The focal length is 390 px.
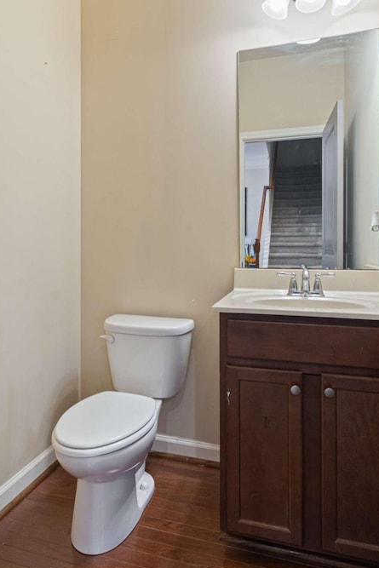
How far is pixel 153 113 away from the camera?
193cm

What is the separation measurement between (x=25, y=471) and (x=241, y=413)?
1.05 meters

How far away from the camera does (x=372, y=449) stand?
1.31m

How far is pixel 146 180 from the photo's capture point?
1.98 metres

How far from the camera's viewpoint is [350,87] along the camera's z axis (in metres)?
1.70

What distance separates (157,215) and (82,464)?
116 cm

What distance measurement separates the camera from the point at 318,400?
1.35m

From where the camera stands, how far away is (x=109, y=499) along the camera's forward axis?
4.90 ft

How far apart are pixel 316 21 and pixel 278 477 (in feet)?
6.13

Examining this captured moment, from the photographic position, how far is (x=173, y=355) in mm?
1843

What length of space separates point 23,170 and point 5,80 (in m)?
0.37

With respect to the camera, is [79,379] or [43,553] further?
[79,379]

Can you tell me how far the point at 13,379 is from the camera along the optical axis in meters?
1.67

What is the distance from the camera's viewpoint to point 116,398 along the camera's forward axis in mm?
1707

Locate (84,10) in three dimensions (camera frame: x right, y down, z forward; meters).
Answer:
(-0.57, -1.50, 1.98)

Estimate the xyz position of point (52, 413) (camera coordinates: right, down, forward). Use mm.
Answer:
(-679, 630, 1969)

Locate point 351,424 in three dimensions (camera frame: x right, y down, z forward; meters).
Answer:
(0.52, 0.44, 1.33)

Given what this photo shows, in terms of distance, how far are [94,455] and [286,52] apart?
1.84 metres

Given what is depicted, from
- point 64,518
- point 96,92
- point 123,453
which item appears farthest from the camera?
point 96,92

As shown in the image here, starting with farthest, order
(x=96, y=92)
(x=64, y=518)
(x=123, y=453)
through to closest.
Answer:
1. (x=96, y=92)
2. (x=64, y=518)
3. (x=123, y=453)

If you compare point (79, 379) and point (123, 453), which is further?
point (79, 379)

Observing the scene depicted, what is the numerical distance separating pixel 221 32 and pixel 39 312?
5.26 feet

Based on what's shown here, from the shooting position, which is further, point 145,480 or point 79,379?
point 79,379
